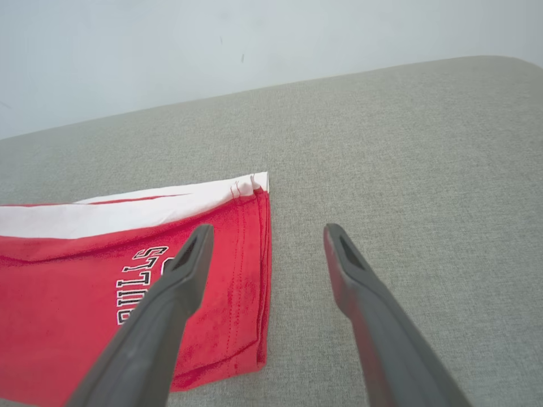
Prompt: Is the separation between pixel (136, 70) and the camera under 800 millimeters?
A) No
B) Yes
Response: B)

Prompt: Between pixel (337, 356) and pixel (496, 31), which is further from where the shot was taken?
A) pixel (496, 31)
B) pixel (337, 356)
Response: A)

Prompt: Can you tell how far pixel (184, 73) is from the camera?
A) 545 millimeters
B) 309 millimeters
Response: A)

Prompt: Please compute the straight-line distance between pixel (184, 73) and pixel (318, 138).
A) 399 millimeters
B) 831 millimeters
Response: A)

Prompt: Any idea how far pixel (337, 356) is from pixel (496, 31)?
A) 407 millimeters
B) 635 millimeters
Response: B)

Prompt: Can you tell if pixel (374, 40) is more than 900 millimeters away from the camera?
A) No
B) Yes
Response: A)

